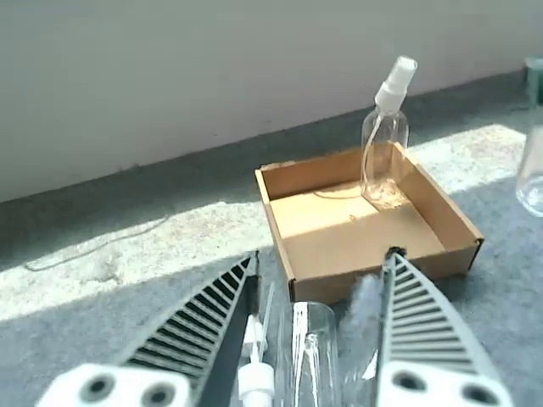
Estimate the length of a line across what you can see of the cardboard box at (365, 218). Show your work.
Physical size ≈ 15.2 cm
Opposite edges: (274, 240), (451, 199)
Apparent size = sqrt((451 - 274)^2 + (240 - 199)^2) = 182 px
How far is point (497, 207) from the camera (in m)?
0.362
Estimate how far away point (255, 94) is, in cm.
48.0
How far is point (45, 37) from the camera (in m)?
0.377
